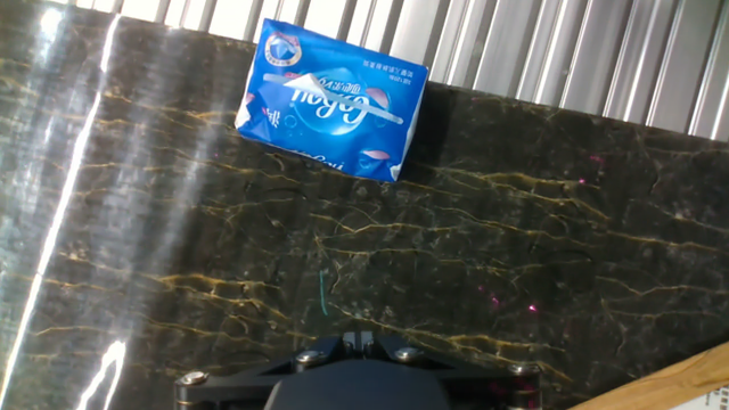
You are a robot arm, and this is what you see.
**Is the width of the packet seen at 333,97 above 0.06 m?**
yes

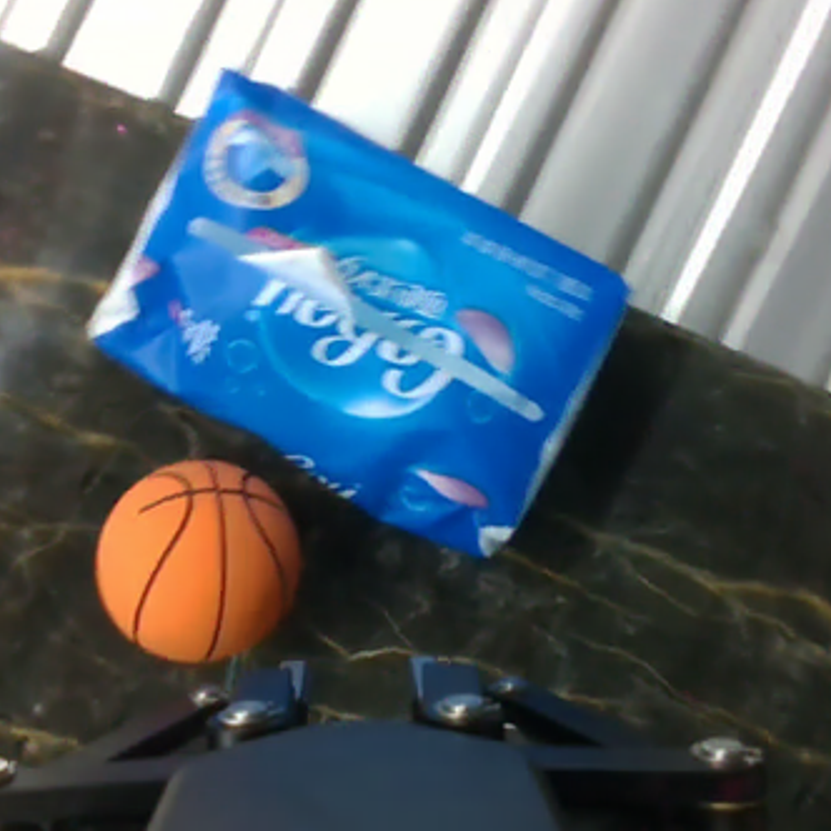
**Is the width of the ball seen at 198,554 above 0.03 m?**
yes

